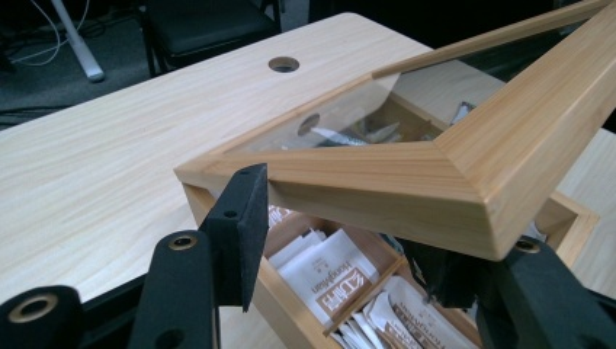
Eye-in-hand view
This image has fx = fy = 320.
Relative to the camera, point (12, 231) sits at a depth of 11.2 in.
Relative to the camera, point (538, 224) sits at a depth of 10.5 in.
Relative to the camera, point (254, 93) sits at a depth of 17.5 in.
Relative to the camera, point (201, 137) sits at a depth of 14.9 in.
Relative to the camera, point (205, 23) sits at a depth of 40.5 in.
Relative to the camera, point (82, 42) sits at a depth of 64.4 in.
